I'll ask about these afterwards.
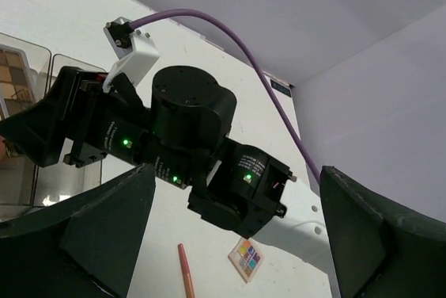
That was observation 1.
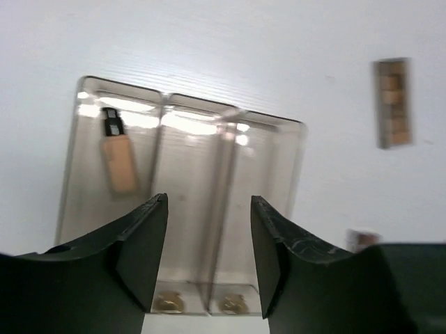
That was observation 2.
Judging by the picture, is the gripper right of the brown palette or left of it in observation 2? left
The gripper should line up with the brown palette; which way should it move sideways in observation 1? left
